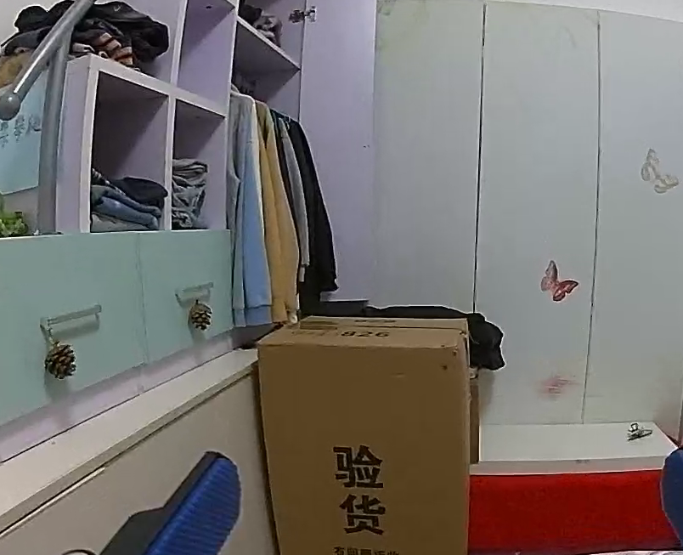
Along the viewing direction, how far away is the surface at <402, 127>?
168.2 centimeters
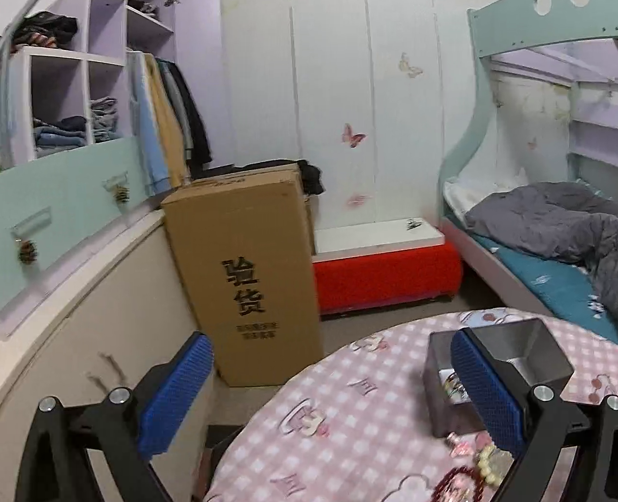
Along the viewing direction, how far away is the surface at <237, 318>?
101.9 centimeters
